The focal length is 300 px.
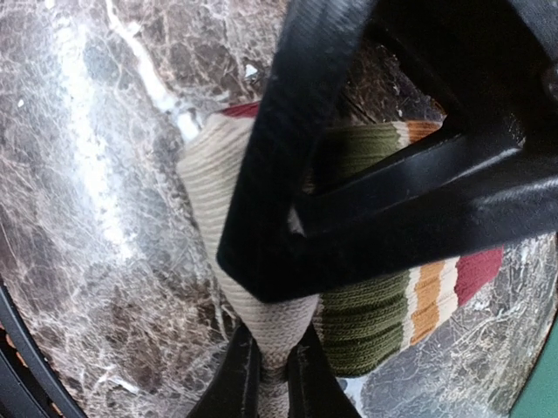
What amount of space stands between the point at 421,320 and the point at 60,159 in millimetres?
127

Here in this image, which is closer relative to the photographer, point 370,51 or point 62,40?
point 62,40

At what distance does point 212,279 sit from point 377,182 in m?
0.056

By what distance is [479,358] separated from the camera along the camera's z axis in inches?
5.69

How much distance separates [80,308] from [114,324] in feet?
0.041

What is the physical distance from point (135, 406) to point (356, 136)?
122 mm

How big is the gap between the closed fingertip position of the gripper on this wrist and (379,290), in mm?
31

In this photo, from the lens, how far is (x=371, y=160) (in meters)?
0.077

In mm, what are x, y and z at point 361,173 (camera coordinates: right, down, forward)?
(23, -9, 72)

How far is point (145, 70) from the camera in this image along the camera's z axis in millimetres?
74

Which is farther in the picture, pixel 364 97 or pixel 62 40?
pixel 364 97

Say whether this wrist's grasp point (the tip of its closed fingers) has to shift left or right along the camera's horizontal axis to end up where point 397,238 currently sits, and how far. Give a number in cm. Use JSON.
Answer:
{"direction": "right", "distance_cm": 1.9}

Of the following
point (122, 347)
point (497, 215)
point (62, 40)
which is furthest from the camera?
point (122, 347)

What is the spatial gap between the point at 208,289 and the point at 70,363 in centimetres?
6.1

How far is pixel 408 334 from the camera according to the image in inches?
3.53

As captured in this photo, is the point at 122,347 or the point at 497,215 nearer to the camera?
the point at 497,215

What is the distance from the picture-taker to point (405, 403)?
129 millimetres

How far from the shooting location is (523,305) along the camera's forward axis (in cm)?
15.2

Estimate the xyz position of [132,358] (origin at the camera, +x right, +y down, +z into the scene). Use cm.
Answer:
(-4.7, 5.1, 8.6)

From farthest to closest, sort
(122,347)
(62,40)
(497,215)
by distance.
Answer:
(122,347) > (62,40) > (497,215)

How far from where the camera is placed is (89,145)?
0.239ft

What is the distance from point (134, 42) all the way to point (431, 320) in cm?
13.6

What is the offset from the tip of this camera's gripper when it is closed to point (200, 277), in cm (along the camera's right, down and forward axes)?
(-2.3, -0.9, 0.7)

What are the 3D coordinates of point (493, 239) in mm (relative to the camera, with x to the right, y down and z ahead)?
(34, 4, 37)

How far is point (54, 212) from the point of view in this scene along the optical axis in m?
0.073

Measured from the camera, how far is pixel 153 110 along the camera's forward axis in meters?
0.076

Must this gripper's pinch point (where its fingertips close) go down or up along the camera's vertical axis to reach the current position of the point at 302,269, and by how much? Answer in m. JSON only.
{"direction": "up", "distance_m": 0.019}
